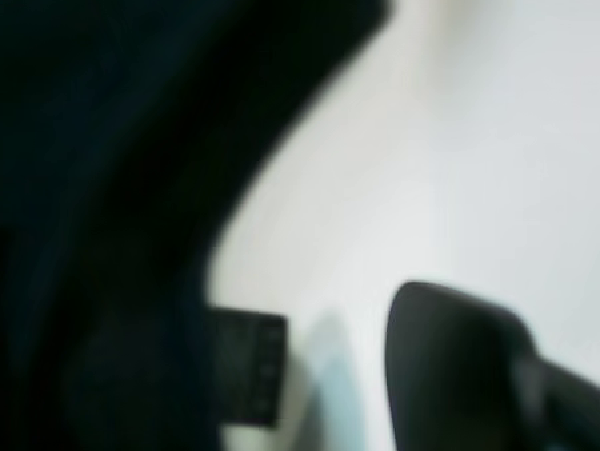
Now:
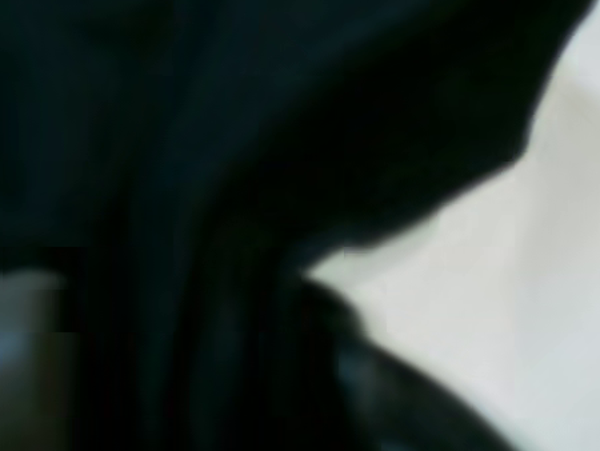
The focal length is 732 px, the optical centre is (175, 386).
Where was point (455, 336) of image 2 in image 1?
[363, 170]
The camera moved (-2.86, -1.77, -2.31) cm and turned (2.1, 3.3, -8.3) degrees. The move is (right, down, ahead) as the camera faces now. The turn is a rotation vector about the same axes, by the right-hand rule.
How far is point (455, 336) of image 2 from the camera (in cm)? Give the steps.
Same point in image 1: (363, 170)
Lens distortion: small
With the camera's turn undone = (363, 170) rotated by (-2.1, -3.3, 8.3) degrees = (344, 227)
Parallax in x = 344 − 455 = -111 px
Pixels from centre = 344 − 175 = 169 px
Depth = (focal length × move right − pixels from centre × move ahead) ÷ parallax = (732 × (-2.86) − 169 × (-2.31)) ÷ (-111) = (-2093.52 − (-390.39)) ÷ (-111) = -1703.13 ÷ (-111) = 15.3 cm
